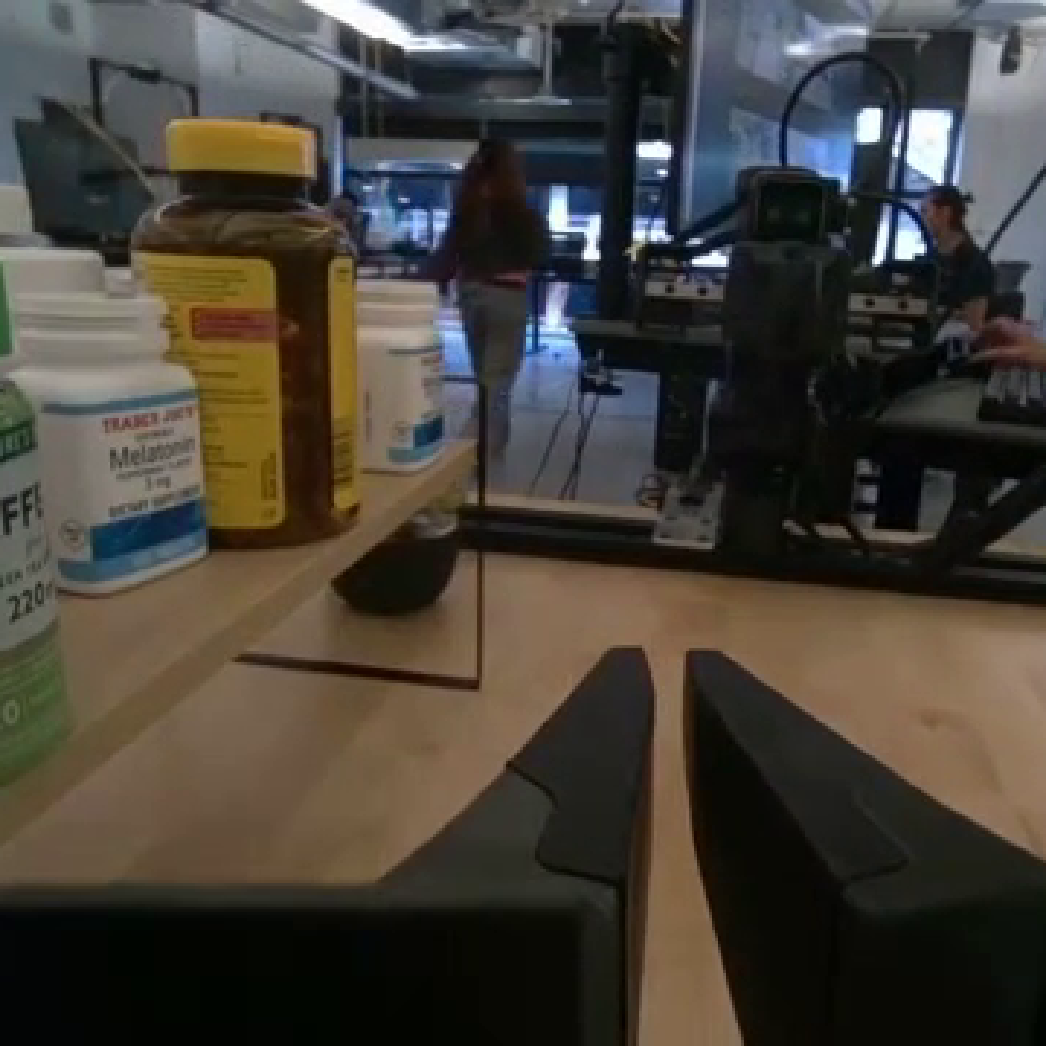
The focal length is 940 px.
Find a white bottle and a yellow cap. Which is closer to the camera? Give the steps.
White bottle: at (97, 379), depth ~ 25.2 cm
Yellow cap: at (239, 146), depth ~ 28.6 cm
Depths: 25.2 < 28.6
Closer to the camera: white bottle
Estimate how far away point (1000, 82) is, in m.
4.484
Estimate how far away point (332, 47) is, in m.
5.103
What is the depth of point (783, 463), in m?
0.745
